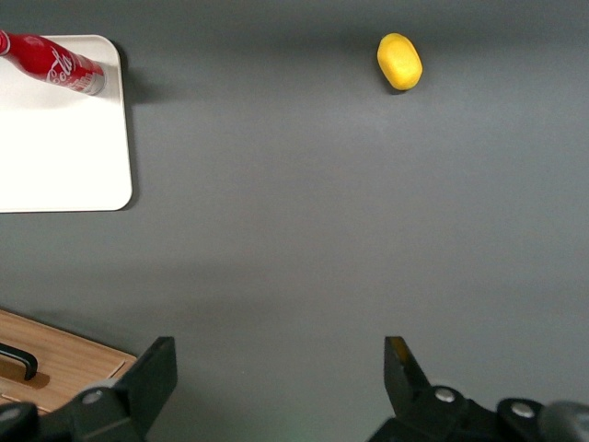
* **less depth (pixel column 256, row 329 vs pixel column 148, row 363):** Pixel column 148, row 363
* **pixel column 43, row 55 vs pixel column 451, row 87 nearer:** Pixel column 43, row 55
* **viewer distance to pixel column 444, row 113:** 57 cm
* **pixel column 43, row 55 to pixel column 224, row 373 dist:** 55 cm
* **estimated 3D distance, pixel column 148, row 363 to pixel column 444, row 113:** 58 cm
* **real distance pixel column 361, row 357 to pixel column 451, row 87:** 48 cm
